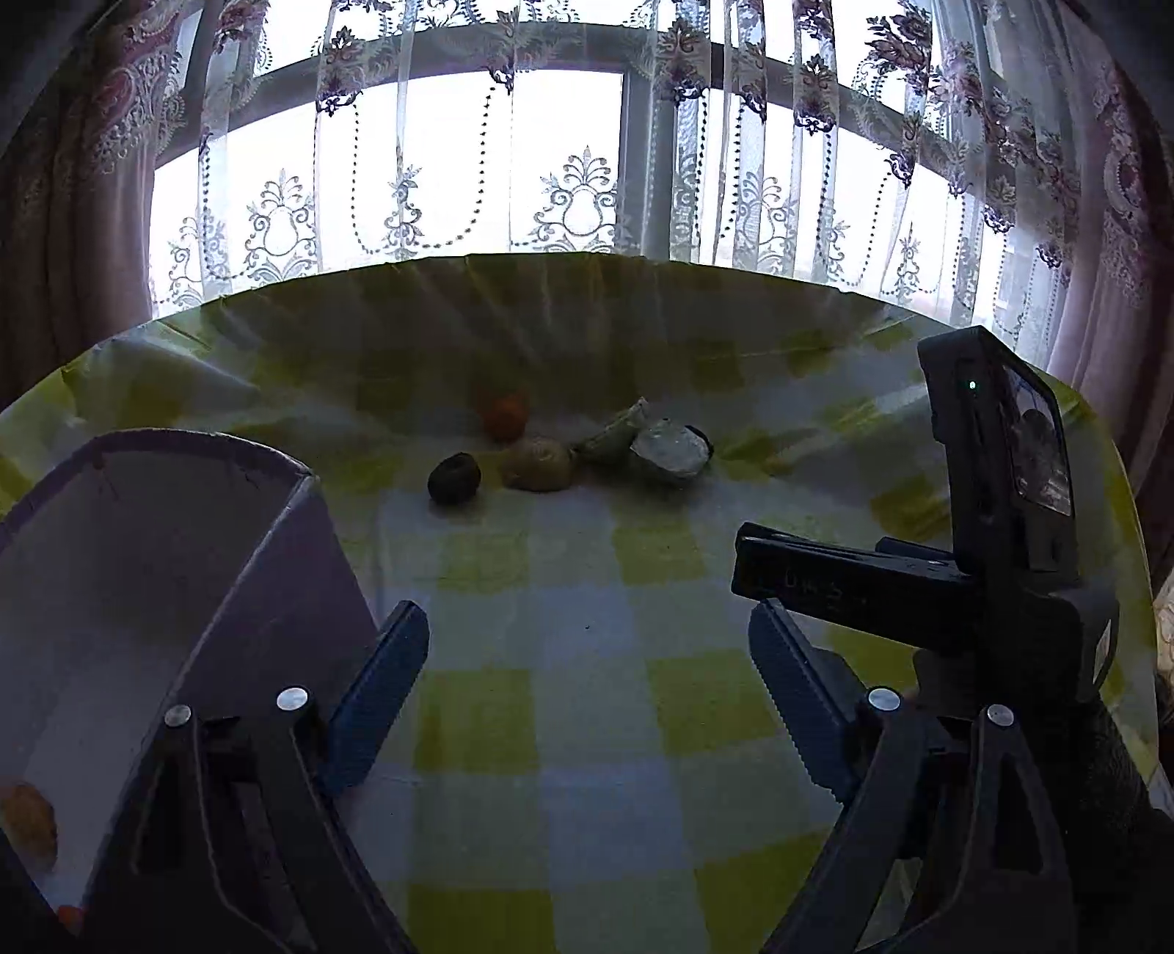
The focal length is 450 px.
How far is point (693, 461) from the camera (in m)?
0.341
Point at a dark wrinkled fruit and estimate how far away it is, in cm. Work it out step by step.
Pixel: (454, 481)
Edge pixels: (429, 493), (479, 468)
Size in pixels = √((479 − 429)² + (493 − 468)²) = 56 px
Physical size ≈ 4.2 cm
Depth = focal length × physical size / size in pixels = 450 × 4.2 / 56 = 33.8 cm
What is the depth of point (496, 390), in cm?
42.4
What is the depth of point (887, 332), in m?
0.420
